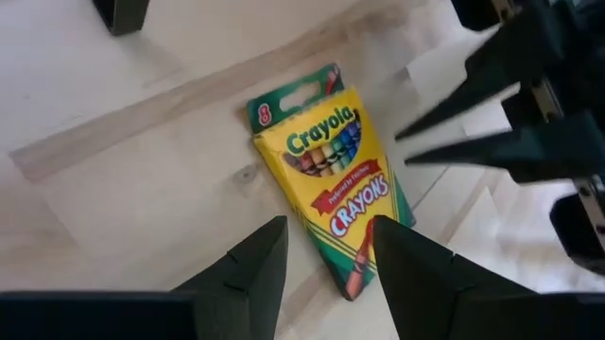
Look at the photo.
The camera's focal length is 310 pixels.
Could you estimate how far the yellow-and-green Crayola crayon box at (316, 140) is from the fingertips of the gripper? Approximately 58mm
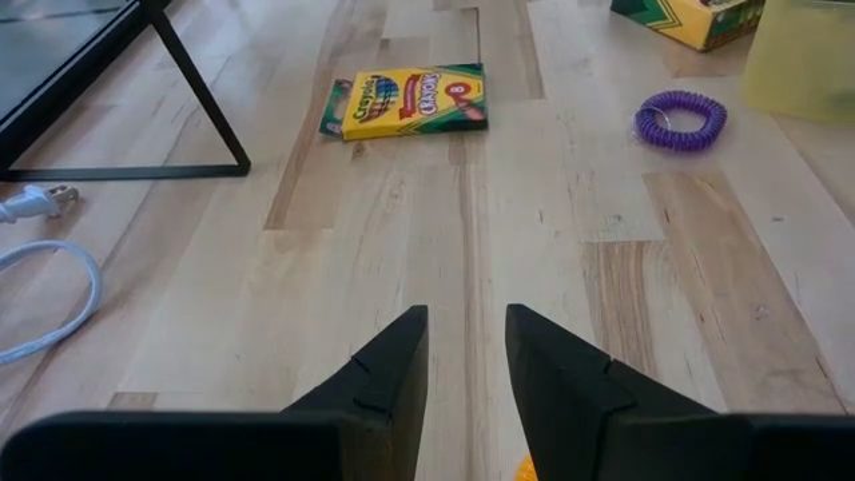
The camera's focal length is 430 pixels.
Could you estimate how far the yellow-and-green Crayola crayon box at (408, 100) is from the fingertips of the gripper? Approximately 226mm
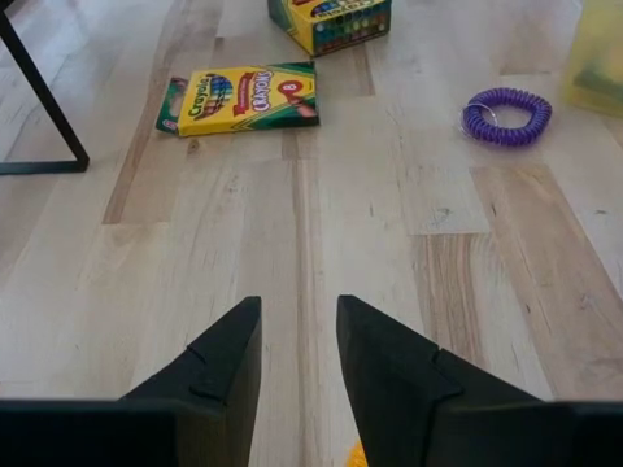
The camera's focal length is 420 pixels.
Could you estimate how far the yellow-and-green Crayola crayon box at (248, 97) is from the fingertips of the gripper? Approximately 225mm
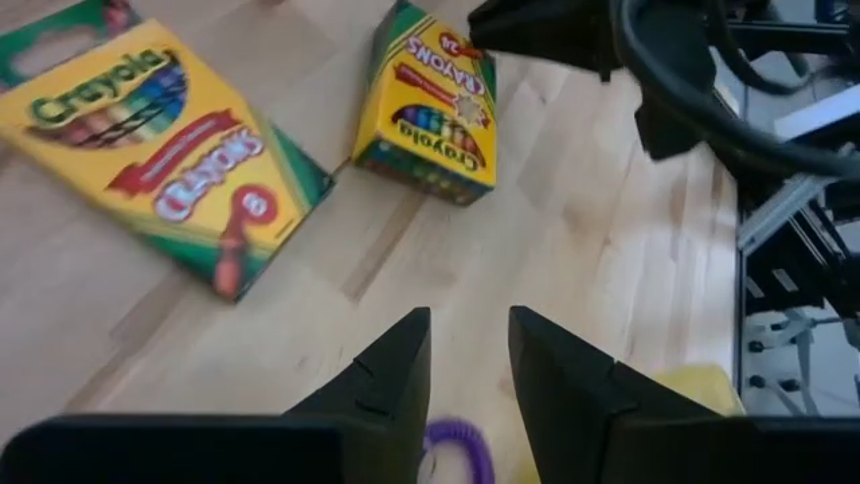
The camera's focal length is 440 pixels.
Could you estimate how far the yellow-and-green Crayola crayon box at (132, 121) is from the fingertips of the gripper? Approximately 144mm
